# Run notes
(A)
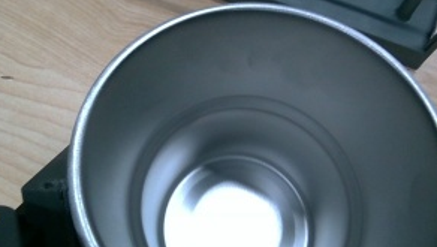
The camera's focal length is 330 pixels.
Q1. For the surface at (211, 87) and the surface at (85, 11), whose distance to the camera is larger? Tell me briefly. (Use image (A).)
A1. The surface at (85, 11) is deeper.

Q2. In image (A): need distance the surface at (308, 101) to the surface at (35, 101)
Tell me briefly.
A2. About 14.3 centimetres apart.

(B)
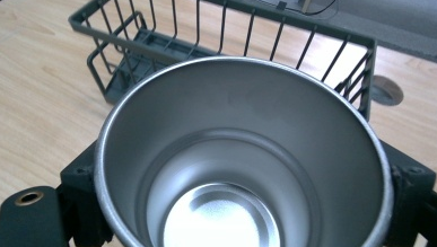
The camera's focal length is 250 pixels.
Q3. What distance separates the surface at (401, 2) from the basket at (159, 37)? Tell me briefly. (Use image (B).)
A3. The distance is about 186.9 centimetres.

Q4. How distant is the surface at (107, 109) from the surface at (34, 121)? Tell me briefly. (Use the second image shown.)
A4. 7.8 centimetres

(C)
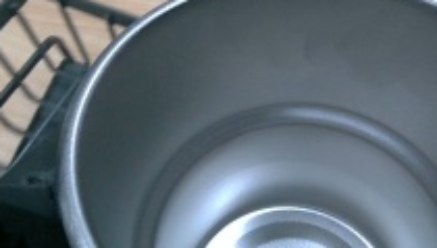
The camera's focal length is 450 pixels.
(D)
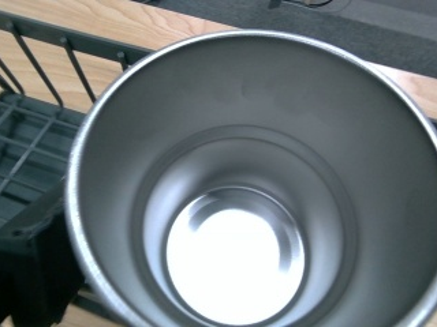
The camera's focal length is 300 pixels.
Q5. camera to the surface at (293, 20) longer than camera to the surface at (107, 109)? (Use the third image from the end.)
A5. Nope.

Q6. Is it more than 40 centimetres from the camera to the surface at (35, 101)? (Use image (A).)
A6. Nope.

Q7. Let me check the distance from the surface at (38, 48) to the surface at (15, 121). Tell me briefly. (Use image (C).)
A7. About 7.8 centimetres, straight-line.

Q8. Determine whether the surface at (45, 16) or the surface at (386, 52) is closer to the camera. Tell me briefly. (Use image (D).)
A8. Looks like the surface at (45, 16).

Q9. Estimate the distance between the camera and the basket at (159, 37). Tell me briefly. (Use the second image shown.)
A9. Estimated at 27.1 centimetres.

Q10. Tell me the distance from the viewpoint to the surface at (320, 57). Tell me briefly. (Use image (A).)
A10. Somewhere near 7.8 centimetres.

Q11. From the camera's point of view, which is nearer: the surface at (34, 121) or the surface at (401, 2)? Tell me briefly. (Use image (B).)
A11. The surface at (34, 121).

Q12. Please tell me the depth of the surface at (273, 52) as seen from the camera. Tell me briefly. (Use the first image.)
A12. 8.1 centimetres.

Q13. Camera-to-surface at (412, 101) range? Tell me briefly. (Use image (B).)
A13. Roughly 29.7 centimetres.

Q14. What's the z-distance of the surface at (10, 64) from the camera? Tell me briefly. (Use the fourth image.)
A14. Around 25.7 centimetres.

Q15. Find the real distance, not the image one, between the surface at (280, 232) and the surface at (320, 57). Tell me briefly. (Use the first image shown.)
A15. 6.2 centimetres or so.

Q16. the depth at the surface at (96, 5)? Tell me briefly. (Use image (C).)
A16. About 21.6 centimetres.

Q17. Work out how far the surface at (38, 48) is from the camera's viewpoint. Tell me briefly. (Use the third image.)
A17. Its depth is about 25.3 centimetres.

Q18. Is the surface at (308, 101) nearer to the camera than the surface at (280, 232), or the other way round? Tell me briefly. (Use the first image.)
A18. It's the surface at (308, 101).

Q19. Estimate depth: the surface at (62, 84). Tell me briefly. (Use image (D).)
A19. About 24.4 centimetres from the camera.

